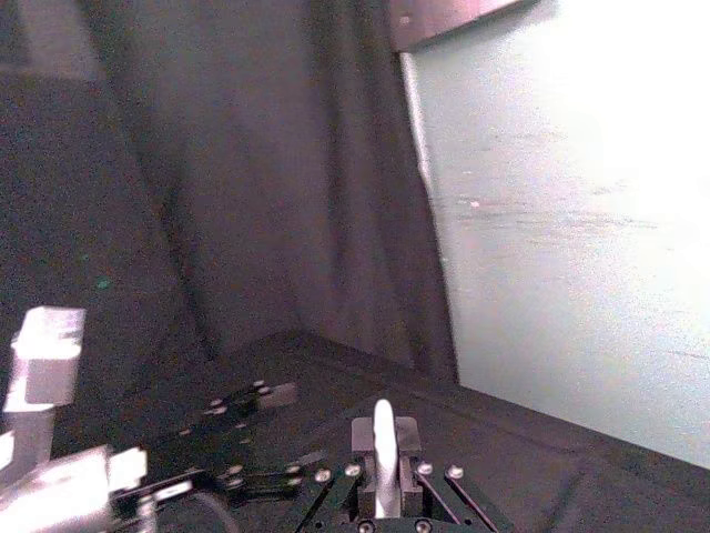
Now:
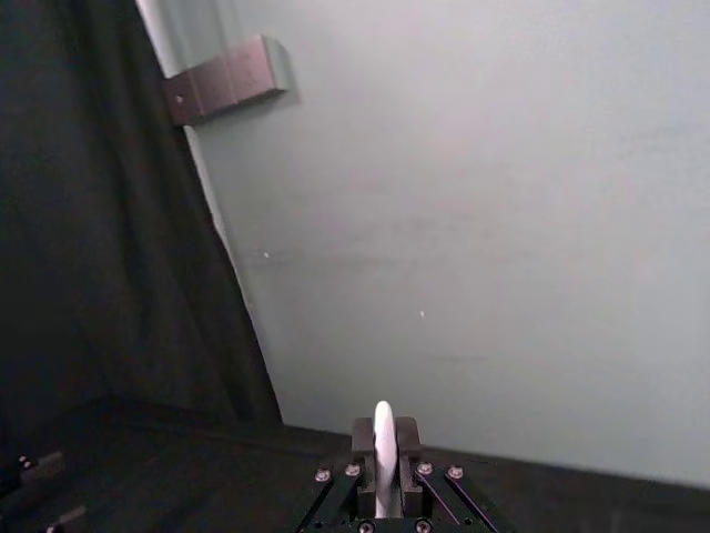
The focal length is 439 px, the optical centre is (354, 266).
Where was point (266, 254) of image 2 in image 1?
[474, 204]
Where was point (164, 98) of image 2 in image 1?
[388, 20]
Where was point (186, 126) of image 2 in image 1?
[404, 53]
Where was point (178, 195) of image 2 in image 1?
[387, 130]
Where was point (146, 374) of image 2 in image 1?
[334, 314]
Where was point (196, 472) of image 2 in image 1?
hidden
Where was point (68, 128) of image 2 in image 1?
[292, 52]
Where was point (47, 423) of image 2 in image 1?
[248, 344]
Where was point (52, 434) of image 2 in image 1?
[254, 356]
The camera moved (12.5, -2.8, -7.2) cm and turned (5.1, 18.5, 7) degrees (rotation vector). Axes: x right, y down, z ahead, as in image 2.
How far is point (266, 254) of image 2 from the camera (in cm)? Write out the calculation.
In image 1: (474, 204)
Lens distortion: small
Corrected for the turn = (474, 204) rotated by (-5.1, -18.5, -7) degrees = (324, 240)
Shift in x = 324 - 266 = 58 px
Pixels from centre = 324 - 354 = -30 px
Depth = (focal length * move right - pixels from centre * move ahead) / shift = (439 * 12.5 - (-30) * (-7.2)) / 58 = (5487.5 - 216) / 58 = 5271.5 / 58 = 90.9 cm
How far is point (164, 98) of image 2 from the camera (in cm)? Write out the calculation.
In image 1: (388, 20)
Lens distortion: small
Corrected for the turn = (388, 20) rotated by (-5.1, -18.5, -7) degrees = (218, 67)
Shift in x = 218 - 164 = 54 px
Pixels from centre = 218 - 354 = -136 px
Depth = (focal length * move right - pixels from centre * move ahead) / shift = (439 * 12.5 - (-136) * (-7.2)) / 54 = (5487.5 - 979.2) / 54 = 4508.3 / 54 = 83.5 cm
